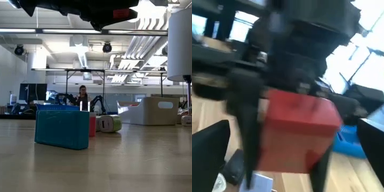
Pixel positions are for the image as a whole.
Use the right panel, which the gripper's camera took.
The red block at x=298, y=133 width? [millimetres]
approximately 46 mm

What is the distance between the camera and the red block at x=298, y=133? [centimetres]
approximately 10.6 cm

